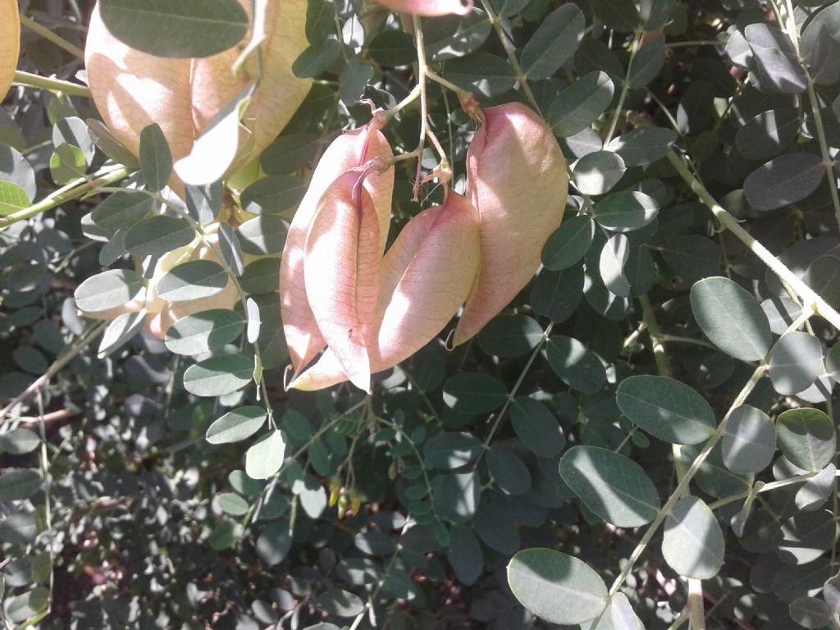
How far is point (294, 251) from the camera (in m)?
0.20
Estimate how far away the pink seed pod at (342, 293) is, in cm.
18.3
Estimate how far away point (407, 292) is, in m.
0.19
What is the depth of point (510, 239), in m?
0.20
